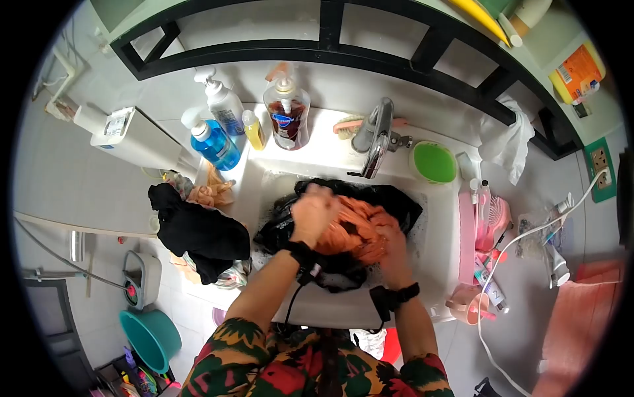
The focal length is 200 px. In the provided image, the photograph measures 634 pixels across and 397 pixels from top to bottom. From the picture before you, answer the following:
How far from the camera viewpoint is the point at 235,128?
439mm

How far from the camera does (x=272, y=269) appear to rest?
0.32 meters

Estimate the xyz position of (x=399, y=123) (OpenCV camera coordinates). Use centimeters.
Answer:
(18.8, -18.4, 45.4)

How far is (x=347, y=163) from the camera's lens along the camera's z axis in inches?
18.80

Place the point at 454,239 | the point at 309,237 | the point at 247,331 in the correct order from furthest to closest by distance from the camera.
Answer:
the point at 454,239
the point at 309,237
the point at 247,331

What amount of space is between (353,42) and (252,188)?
386 millimetres

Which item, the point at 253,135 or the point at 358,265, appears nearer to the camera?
the point at 253,135

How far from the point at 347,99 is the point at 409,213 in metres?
0.34

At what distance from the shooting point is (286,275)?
32.6cm

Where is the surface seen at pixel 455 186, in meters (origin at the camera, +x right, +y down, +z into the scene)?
(0.361, -0.030, 0.471)

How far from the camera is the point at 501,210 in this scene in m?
0.35

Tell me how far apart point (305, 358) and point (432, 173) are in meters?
0.47

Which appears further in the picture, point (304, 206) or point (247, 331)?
point (304, 206)

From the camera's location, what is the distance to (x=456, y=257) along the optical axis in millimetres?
436

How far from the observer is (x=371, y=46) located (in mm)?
243

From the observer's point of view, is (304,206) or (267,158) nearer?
(304,206)

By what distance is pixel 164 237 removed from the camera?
0.907 feet

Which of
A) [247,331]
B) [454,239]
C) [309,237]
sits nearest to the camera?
[247,331]

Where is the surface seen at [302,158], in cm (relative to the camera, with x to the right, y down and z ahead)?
(-5.2, -9.4, 47.6)

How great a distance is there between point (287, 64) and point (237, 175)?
0.28 m

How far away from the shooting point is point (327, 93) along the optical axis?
408mm

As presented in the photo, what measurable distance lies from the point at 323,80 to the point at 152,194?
0.43 metres

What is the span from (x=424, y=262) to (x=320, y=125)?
0.46 m
